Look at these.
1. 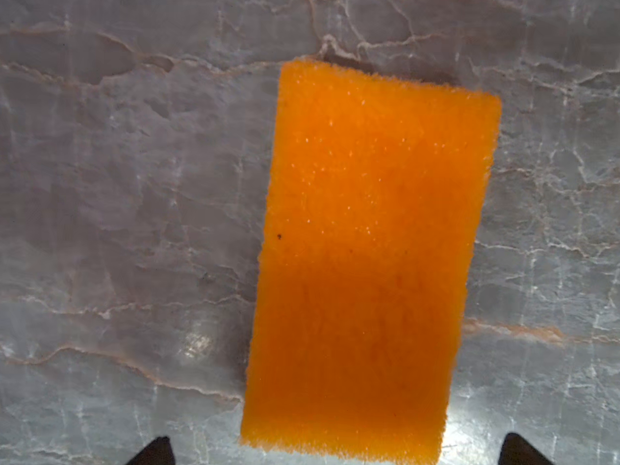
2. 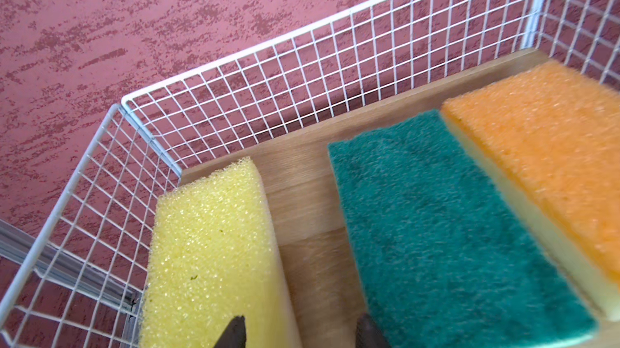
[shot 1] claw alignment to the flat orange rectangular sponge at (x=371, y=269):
right 1.2 cm, then up 4.0 cm
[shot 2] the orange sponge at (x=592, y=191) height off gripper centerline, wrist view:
up 3.1 cm
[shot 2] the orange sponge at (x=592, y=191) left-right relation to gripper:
right
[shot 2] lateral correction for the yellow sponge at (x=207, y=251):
left 4.7 cm
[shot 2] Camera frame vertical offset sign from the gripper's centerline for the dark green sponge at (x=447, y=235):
up
